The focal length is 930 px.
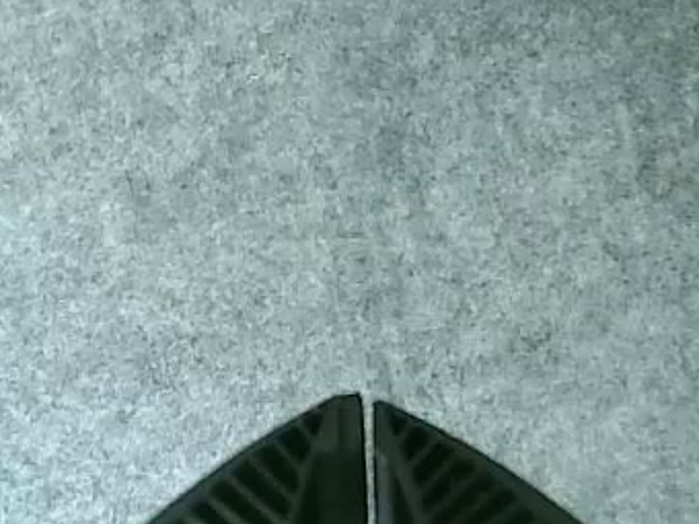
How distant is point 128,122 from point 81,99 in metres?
0.015

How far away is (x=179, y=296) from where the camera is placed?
10.38 inches

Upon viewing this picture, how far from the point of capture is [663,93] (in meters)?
0.229

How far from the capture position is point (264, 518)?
107 millimetres

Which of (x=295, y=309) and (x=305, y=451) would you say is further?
(x=295, y=309)

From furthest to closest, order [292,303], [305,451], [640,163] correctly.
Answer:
[292,303], [640,163], [305,451]

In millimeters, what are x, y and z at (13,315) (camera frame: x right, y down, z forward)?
(-96, 15, 275)

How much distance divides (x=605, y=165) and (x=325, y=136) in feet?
0.241

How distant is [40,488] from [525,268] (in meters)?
0.157

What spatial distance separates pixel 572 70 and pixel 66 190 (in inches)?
5.58

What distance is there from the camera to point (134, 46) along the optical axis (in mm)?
255

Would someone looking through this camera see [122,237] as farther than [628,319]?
Yes

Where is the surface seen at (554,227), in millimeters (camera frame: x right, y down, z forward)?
(54, -9, 240)

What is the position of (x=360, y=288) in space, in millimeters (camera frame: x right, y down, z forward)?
(3, 7, 253)

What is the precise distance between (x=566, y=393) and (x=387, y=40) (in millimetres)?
105

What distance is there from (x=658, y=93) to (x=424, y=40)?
6.1cm

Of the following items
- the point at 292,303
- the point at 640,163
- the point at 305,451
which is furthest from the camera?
the point at 292,303

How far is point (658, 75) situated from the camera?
0.228 m

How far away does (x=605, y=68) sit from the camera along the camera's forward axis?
0.757 ft

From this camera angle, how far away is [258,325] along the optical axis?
0.855 feet

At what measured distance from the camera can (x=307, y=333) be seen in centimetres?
25.8

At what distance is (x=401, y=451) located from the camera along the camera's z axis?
123mm
